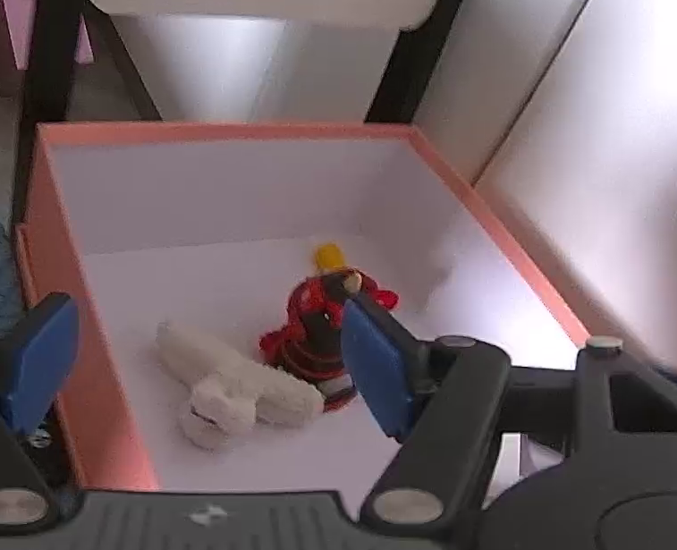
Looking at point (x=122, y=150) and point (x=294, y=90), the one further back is point (x=294, y=90).
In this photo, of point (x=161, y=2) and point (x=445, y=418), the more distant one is point (x=161, y=2).
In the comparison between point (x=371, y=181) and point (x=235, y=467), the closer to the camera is point (x=235, y=467).
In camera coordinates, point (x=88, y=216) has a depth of 43.2 centimeters.
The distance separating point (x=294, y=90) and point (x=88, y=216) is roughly 43.5 centimeters.
